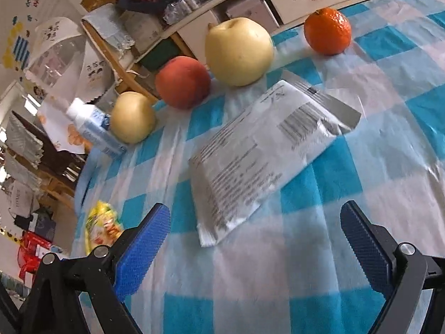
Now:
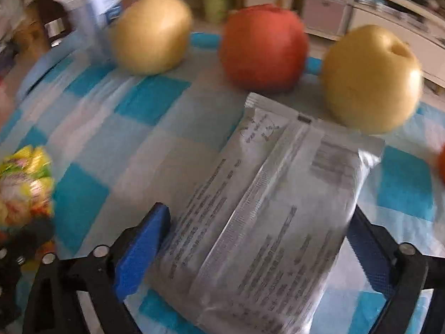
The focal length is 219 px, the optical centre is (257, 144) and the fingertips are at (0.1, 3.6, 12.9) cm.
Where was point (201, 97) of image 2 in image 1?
[171, 127]
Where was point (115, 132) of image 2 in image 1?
[140, 171]
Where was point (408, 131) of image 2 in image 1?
[286, 52]
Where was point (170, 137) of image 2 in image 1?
[165, 152]
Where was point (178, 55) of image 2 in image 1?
[150, 119]
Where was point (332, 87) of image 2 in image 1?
[217, 75]
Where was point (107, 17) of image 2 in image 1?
[104, 125]
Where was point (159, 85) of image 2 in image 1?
[151, 138]
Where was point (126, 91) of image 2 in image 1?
[137, 153]
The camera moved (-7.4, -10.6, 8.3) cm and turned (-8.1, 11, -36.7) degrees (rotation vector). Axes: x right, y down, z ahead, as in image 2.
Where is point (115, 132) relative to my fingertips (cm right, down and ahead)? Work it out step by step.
In image 1: (140, 171)
Lens distortion: too large to triangulate
Depth ≈ 14.7 cm
Right of the camera ≈ -11.3 cm
Down from the camera ≈ -0.9 cm
From the fingertips = (right, down, depth) − fingertips = (-11.3, -0.9, 14.7) − (0.1, 3.6, 12.9) = (-11.4, -4.5, 1.8) cm
Would the fingertips close on that exact spot? no
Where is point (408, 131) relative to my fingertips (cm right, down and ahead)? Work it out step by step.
In image 1: (286, 52)
Lens distortion: too large to triangulate
Depth ≈ 16.4 cm
Right of the camera ≈ 13.7 cm
Down from the camera ≈ -1.2 cm
From the fingertips = (right, down, depth) − fingertips = (13.7, -1.2, 16.4) − (0.1, 3.6, 12.9) = (13.6, -4.8, 3.5) cm
Would the fingertips close on that exact spot? no
